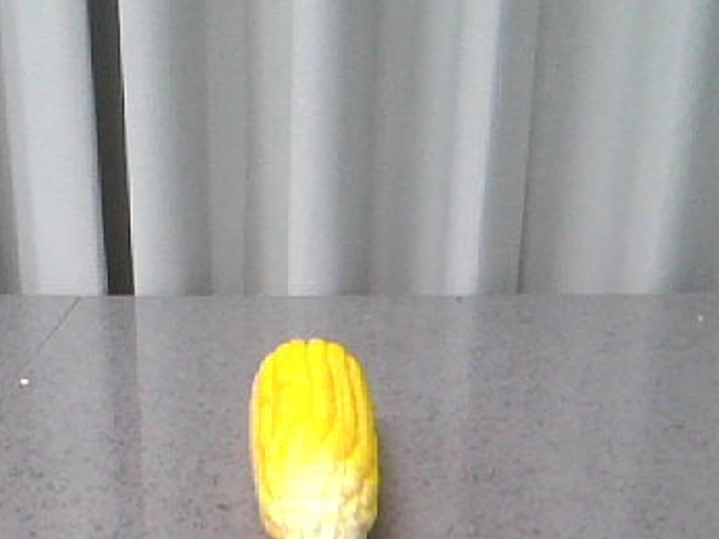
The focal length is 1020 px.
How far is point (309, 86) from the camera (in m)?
0.673
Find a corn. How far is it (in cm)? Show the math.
Pixel: (311, 413)
Edge pixels: (251, 461), (376, 461)
Span in pixels = 376 - 251 = 125 px
Actual span ≈ 4.5 cm
Depth = focal length * actual span / span in pixels = 1020 * 4.5 / 125 = 36.7 cm
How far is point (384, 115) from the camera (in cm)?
69.9
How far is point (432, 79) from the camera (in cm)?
68.3
